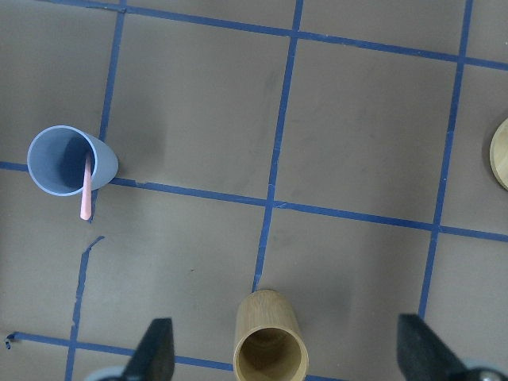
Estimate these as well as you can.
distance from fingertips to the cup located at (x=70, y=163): 428 mm
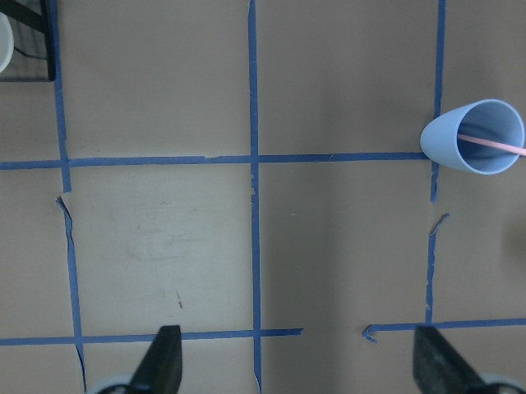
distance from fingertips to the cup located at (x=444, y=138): 350 mm
